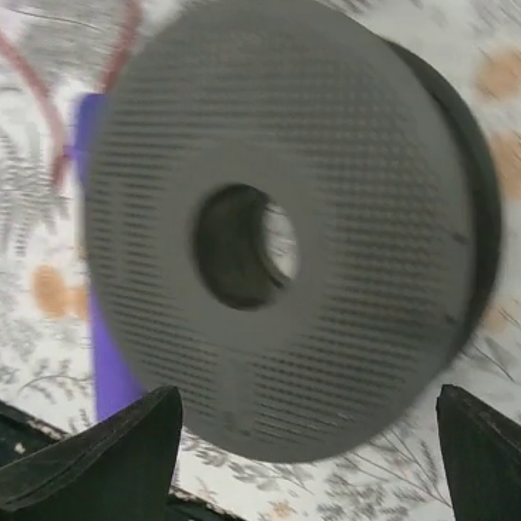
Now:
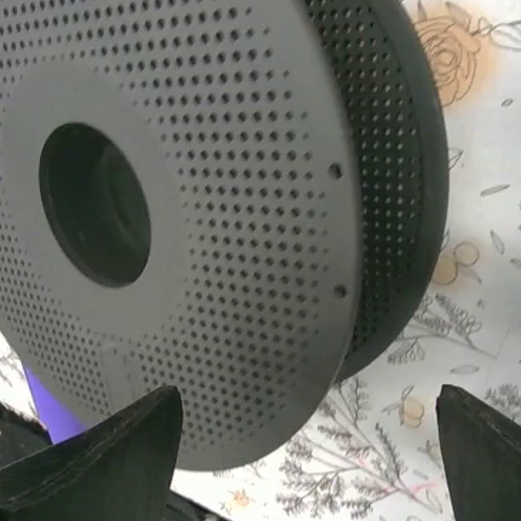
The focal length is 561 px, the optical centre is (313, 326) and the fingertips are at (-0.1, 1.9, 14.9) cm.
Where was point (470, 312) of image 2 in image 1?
[510, 351]
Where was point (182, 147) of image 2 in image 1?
[333, 210]
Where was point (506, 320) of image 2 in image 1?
out of view
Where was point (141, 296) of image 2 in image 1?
[270, 317]
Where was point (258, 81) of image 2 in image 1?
[405, 171]
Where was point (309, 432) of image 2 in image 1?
[360, 447]
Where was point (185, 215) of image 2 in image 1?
[327, 258]
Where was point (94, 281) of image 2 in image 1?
[225, 304]
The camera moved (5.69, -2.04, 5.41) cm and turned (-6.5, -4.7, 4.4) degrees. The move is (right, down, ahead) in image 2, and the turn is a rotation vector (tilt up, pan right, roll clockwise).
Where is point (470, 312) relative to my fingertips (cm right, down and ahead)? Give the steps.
Match in image 1: (510, 351)
Lens distortion: small
Corrected for the turn = (510, 351) rotated by (6.5, 4.7, -4.4) degrees = (563, 269)
Shift in x = 563 − 470 = 93 px
Pixels from centre = 563 − 313 = 250 px
Depth = (focal length × move right − pixels from centre × move ahead) / shift = (561 × 5.69 − 250 × 5.41) / 93 = (3192.09 − 1352.5) / 93 = 1839.59 / 93 = 19.8 cm
Right of the camera = (x − centre x) × depth / focal length = (470 − 313) × 19.8 / 561 = 5.5 cm
Down from the camera = (y − centre y) × depth / focal length = (312 − 326) × 19.8 / 561 = -0.5 cm
From the fingertips = (right, down, depth) − fingertips = (5.5, -0.5, 19.8) − (-0.1, 1.9, 14.9) = (5.6, -2.4, 4.9) cm
Between the fingers? no
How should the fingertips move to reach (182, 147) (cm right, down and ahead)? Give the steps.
Match in image 1: (333, 210)
Lens distortion: small
Corrected for the turn = (333, 210) rotated by (6.5, 4.7, -4.4) degrees = (369, 138)
Shift in x = 369 − 182 = 187 px
Pixels from centre = 369 − 313 = 56 px
Depth = (focal length × move right − pixels from centre × move ahead) / shift = (561 × 5.69 − 56 × 5.41) / 187 = (3192.09 − 302.96) / 187 = 2889.13 / 187 = 15.4 cm
Right of the camera = (x − centre x) × depth / focal length = (182 − 313) × 15.4 / 561 = -3.6 cm
Down from the camera = (y − centre y) × depth / focal length = (147 − 326) × 15.4 / 561 = -4.9 cm
From the fingertips = (right, down, depth) − fingertips = (-3.6, -4.9, 15.4) − (-0.1, 1.9, 14.9) = (-3.5, -6.8, 0.5) cm
Between the fingers? no
